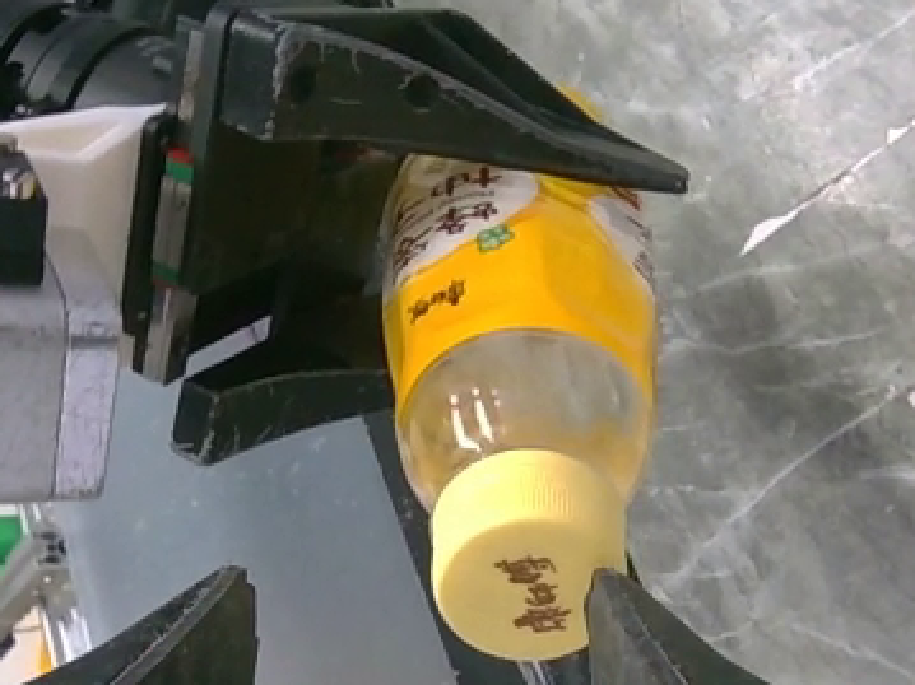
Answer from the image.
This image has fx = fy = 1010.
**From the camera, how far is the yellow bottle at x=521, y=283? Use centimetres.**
19.4

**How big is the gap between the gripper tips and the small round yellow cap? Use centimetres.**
1.9

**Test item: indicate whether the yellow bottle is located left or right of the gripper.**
right

